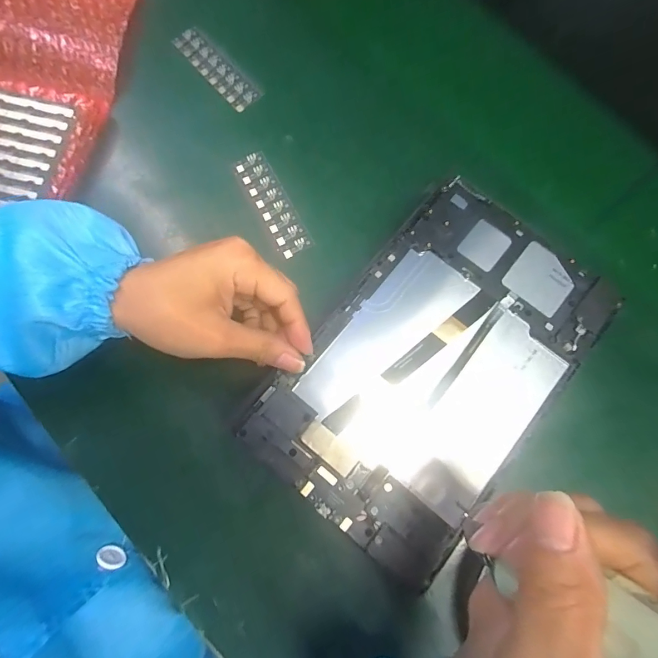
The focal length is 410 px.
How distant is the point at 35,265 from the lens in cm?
21.0

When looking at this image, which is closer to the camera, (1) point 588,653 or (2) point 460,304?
(1) point 588,653

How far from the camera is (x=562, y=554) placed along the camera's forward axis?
0.13 metres

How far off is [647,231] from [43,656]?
0.49m

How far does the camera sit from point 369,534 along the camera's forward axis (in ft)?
0.82

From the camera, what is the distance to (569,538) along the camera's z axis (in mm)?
130

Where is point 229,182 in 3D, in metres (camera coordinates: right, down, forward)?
(-0.080, -0.118, 0.331)

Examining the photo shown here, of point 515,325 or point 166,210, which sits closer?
point 515,325

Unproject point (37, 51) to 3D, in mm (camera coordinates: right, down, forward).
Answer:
(-236, -225, 333)

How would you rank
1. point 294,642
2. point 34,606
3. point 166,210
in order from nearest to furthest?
point 34,606 < point 294,642 < point 166,210

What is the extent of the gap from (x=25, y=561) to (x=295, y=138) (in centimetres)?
34.6

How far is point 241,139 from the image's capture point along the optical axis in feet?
1.12

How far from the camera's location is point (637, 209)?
33.7 cm

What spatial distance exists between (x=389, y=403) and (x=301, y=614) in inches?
5.80

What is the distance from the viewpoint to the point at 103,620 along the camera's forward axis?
0.884 ft

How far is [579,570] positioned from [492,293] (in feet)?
0.63

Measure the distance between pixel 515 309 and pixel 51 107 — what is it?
0.38 m

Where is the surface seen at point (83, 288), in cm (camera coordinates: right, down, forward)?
(-13.0, -2.2, 21.9)

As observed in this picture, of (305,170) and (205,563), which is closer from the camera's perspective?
(205,563)

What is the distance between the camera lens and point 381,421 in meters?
0.27

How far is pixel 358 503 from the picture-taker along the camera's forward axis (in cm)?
25.3

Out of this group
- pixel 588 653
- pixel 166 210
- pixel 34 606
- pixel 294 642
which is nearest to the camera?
pixel 588 653

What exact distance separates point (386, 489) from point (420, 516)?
2.6cm
